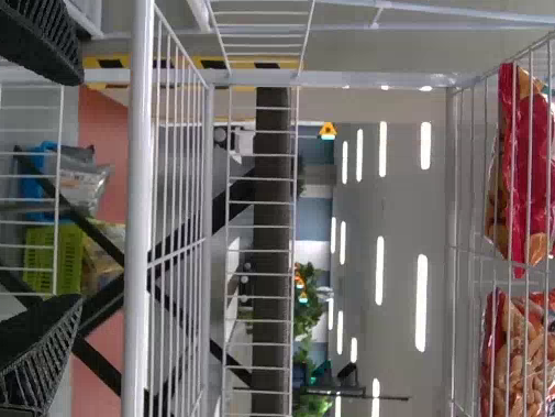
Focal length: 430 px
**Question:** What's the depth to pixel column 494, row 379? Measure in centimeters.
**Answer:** About 38.2 cm.

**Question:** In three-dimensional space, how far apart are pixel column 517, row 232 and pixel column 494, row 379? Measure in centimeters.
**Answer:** About 13.1 cm.

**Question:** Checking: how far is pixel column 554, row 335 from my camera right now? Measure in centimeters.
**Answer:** About 40.4 cm.

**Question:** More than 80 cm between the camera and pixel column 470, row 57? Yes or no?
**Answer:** Yes.

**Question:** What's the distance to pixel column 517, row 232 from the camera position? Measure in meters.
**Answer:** About 0.346 m.

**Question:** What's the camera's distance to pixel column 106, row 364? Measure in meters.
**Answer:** About 0.633 m.

